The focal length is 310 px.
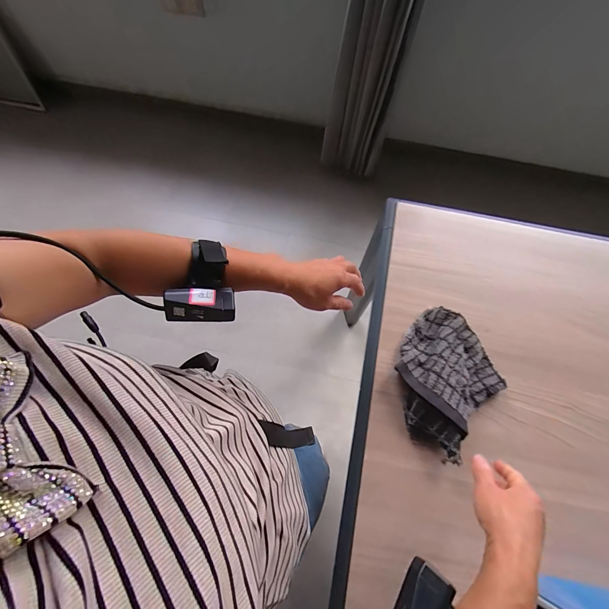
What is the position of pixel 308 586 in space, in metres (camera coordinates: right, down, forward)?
(0.013, 0.877, 0.948)

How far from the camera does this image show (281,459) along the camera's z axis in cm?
36.1

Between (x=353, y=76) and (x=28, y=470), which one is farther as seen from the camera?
(x=353, y=76)

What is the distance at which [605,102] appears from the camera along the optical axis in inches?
47.96

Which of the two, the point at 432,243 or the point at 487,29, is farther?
the point at 487,29

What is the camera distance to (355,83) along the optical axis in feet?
3.576

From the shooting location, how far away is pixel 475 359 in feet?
1.574

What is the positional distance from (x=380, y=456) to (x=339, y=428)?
2.082ft

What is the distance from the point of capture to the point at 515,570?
0.815ft

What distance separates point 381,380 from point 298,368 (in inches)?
25.78

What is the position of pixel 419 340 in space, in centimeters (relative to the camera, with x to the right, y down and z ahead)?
(19.0, 5.9, 50.2)

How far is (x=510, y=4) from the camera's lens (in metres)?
0.948

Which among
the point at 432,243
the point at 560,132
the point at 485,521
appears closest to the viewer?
the point at 485,521

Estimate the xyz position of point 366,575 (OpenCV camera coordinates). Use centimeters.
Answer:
(8.3, 36.4, 41.0)

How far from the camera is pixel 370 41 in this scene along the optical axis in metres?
0.958

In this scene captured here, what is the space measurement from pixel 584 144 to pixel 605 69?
287mm

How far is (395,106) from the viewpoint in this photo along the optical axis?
115.0 centimetres

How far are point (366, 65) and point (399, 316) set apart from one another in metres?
0.962

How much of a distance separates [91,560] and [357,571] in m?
0.399

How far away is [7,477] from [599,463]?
26.08 inches

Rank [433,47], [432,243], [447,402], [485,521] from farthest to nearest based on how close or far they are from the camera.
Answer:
[433,47] > [432,243] > [447,402] > [485,521]

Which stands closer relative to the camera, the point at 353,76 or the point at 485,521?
the point at 485,521

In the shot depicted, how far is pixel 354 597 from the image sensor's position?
0.403 m
